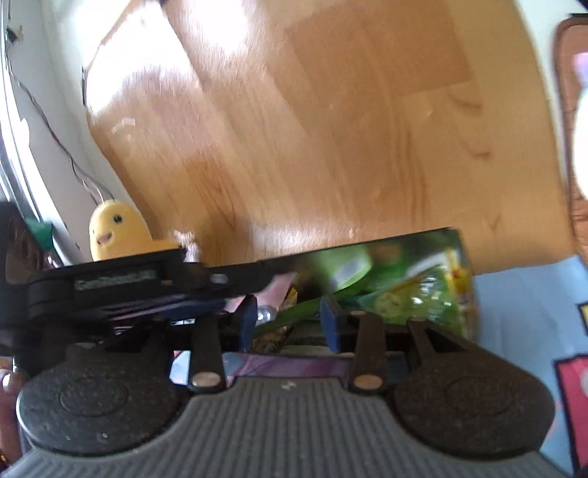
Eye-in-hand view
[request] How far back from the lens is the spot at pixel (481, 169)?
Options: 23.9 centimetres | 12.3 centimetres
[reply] 23.9 centimetres
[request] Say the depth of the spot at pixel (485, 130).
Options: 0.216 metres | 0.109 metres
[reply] 0.216 metres
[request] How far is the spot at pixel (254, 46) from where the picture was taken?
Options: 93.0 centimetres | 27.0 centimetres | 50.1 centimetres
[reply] 27.0 centimetres
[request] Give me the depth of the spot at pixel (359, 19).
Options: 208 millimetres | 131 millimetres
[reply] 208 millimetres
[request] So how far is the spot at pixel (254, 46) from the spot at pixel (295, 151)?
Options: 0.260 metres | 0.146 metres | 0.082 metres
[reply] 0.146 metres
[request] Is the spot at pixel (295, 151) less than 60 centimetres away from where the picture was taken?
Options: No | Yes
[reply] Yes
